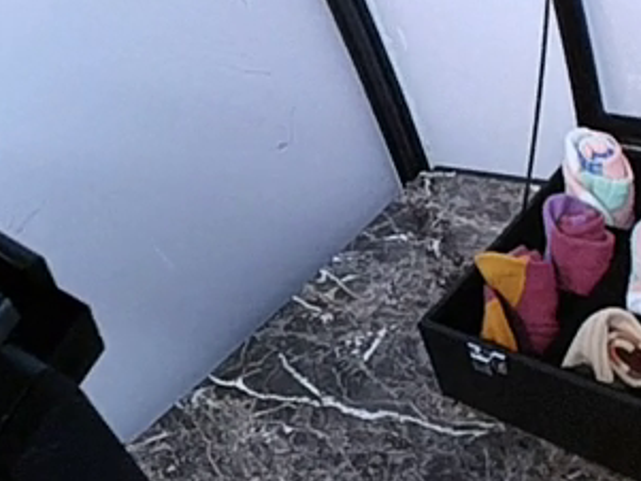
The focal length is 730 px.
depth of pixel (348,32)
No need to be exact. 31 inches
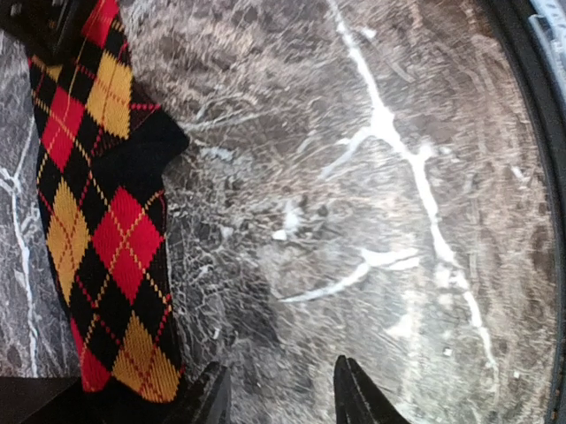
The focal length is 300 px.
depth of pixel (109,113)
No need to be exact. 5 inches
